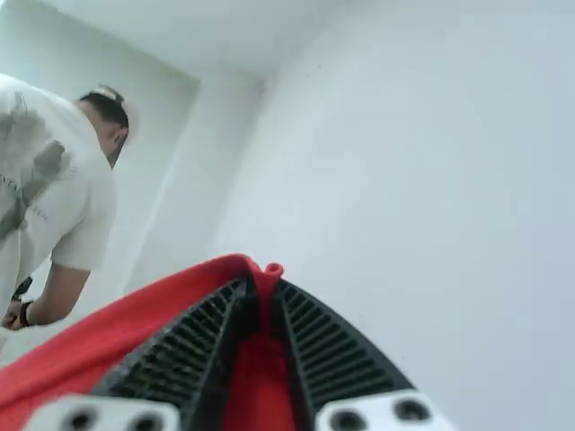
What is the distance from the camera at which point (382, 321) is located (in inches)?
17.43

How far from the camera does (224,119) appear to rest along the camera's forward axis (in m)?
1.324

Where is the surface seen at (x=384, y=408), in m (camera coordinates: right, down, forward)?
(0.018, 0.035, 0.073)

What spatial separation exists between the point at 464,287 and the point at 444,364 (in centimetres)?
6.9

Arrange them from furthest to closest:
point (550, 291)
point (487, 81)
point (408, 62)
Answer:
point (408, 62), point (487, 81), point (550, 291)

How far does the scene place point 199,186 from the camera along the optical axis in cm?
126.7

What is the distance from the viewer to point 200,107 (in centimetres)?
131.1

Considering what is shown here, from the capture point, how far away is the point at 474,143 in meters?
0.414

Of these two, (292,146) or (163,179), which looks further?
(163,179)

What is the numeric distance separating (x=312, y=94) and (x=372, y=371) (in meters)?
0.822

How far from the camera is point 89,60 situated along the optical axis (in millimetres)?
1310

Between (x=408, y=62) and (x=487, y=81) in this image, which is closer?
(x=487, y=81)

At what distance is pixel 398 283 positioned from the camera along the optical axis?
1.449ft

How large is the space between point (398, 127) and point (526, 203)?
23.4 centimetres

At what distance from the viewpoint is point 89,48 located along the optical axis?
131.5 centimetres

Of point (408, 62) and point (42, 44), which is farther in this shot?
point (42, 44)

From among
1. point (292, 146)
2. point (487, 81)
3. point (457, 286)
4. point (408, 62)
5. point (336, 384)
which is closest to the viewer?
point (336, 384)

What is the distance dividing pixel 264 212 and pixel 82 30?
3.120ft

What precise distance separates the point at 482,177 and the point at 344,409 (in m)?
0.370

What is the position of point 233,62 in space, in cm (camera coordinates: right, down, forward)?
(-15.4, -46.5, 127.8)

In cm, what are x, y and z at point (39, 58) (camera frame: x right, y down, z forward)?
(-74.8, -47.1, 126.4)

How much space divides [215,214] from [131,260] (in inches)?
11.60

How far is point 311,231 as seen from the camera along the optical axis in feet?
2.155
